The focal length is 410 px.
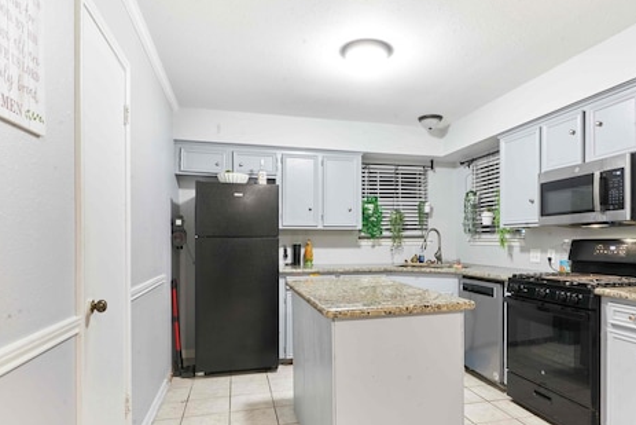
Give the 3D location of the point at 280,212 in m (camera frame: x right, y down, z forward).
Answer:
(-0.37, 0.01, 4.29)

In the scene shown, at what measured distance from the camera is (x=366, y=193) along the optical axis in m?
4.91

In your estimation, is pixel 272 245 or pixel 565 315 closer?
pixel 565 315

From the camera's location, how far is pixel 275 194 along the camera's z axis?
3890 millimetres

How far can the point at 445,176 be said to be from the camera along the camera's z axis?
507 cm

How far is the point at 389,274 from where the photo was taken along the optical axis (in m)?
4.15

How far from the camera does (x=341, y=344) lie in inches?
67.2

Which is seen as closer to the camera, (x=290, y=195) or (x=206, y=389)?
(x=206, y=389)

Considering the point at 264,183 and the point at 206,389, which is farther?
the point at 264,183

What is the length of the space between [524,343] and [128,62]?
10.0ft

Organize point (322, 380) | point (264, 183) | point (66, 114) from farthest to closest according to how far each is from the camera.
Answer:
point (264, 183) > point (322, 380) > point (66, 114)

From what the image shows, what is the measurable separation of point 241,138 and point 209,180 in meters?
0.56

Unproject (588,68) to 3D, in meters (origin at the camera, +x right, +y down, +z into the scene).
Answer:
(1.86, -0.99, 2.76)

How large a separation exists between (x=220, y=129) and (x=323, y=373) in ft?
9.82

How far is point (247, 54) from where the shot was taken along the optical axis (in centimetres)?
301

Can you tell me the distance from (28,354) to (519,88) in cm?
367

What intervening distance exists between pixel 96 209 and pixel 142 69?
1318mm

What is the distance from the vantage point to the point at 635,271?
2578 millimetres

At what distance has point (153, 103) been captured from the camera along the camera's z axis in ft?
10.3

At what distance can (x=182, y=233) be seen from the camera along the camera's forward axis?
13.3ft

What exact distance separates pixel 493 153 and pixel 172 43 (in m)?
3.19

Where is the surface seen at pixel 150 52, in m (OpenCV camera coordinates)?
(-1.10, -1.05, 2.91)

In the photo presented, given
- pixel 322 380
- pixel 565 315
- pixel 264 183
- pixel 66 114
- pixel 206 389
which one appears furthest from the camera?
pixel 264 183
